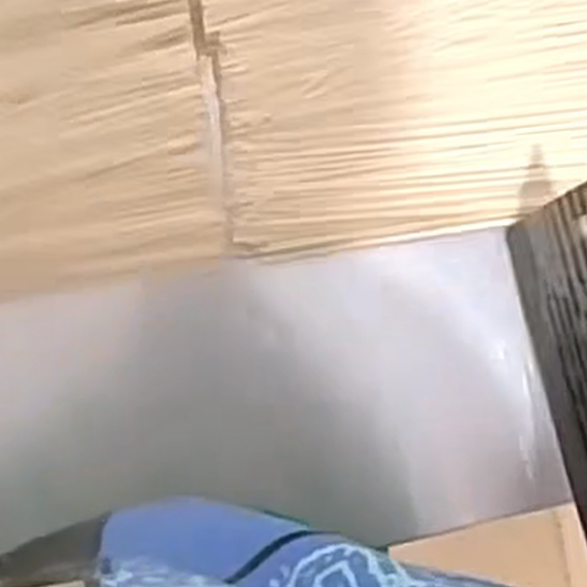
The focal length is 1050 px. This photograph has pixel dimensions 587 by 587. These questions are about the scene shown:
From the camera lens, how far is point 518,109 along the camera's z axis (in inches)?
21.43

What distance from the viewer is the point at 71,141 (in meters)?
0.53

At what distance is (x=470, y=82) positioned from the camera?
1.777ft

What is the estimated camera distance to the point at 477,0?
0.54 meters

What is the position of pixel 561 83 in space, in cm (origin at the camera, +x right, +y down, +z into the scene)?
(14.1, -11.0, 54.5)

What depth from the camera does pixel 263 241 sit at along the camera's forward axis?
52.4cm

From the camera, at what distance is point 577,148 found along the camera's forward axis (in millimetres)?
546

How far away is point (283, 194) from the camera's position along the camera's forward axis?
53.0 cm

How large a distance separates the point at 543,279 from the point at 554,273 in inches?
0.47

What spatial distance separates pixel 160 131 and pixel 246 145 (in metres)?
0.04

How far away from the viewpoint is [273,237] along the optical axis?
1.727ft

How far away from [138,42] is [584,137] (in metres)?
0.24

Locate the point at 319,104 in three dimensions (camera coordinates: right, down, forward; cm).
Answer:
(1.3, -9.7, 53.3)

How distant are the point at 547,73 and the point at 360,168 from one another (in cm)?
11.1

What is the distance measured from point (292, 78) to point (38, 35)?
0.13 metres

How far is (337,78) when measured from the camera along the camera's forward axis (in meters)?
0.53

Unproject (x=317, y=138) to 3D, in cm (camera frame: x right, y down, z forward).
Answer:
(1.3, -7.9, 53.4)

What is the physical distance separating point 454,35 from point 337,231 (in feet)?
0.39
